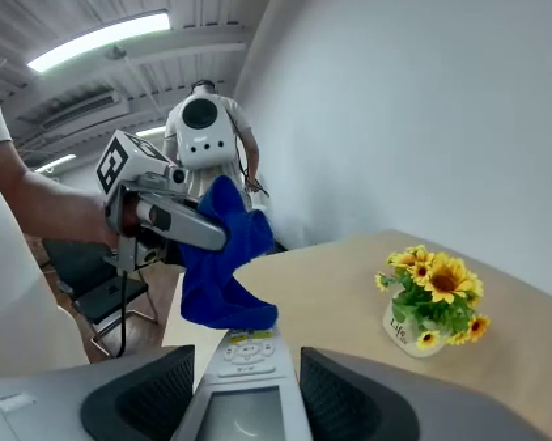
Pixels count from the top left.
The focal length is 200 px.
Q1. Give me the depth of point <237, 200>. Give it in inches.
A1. approximately 7.2 in

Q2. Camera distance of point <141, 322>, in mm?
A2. approximately 1409 mm

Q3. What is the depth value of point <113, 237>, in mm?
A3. approximately 202 mm

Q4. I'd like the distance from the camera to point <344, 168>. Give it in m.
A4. approximately 1.172 m

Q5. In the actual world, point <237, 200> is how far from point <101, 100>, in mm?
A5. approximately 4158 mm

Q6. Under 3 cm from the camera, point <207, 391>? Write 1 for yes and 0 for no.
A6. 0

